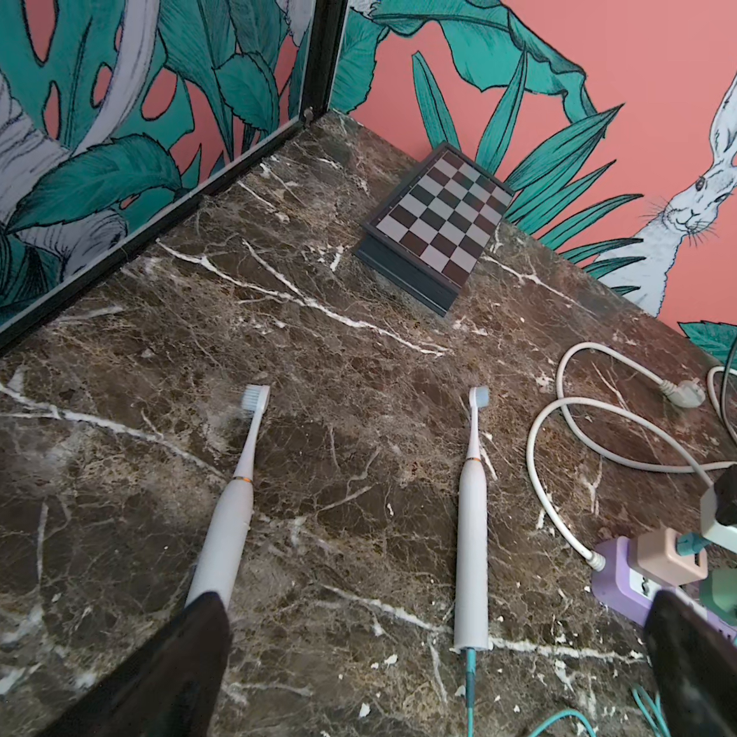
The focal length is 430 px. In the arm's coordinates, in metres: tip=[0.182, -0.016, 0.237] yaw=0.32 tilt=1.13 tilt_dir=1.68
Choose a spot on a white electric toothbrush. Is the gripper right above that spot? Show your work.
White electric toothbrush: pixel (234, 507)
Spot straight below the gripper: (284, 666)
Error right in the image ≈ -0.050 m
Error up in the image ≈ 0.081 m
Image right, in the arm's axes = (cos(yaw), sin(yaw)) = (cos(0.32), sin(0.32)) = (0.949, 0.315)
Image up, in the arm's axes = (-sin(yaw), cos(yaw)) = (-0.315, 0.949)
Move = error right × image right + error up × image up = -0.050 × (0.949, 0.315) + 0.081 × (-0.315, 0.949) = (-0.073, 0.061) m
Goal = tip + move = (0.182, -0.016) + (-0.073, 0.061) = (0.109, 0.045) m
Length of the move = √((-0.073)² + 0.061²) = 0.095 m
Lined up (within 0.02 m)? 0.095 ≥ 0.02, so no
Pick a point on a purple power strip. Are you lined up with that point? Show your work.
Purple power strip: pixel (616, 595)
Spot straight below the gripper: (284, 666)
Error right in the image ≈ 0.255 m
Error up in the image ≈ 0.048 m
Image right, in the arm's axes = (cos(yaw), sin(yaw)) = (cos(0.32), sin(0.32)) = (0.949, 0.315)
Image up, in the arm's axes = (-sin(yaw), cos(yaw)) = (-0.315, 0.949)
Move = error right × image right + error up × image up = 0.255 × (0.949, 0.315) + 0.048 × (-0.315, 0.949) = (0.227, 0.126) m
Goal = tip + move = (0.182, -0.016) + (0.227, 0.126) = (0.409, 0.110) m
Length of the move = √(0.227² + 0.126²) = 0.260 m
Lined up (within 0.02 m)? 0.260 ≥ 0.02, so no
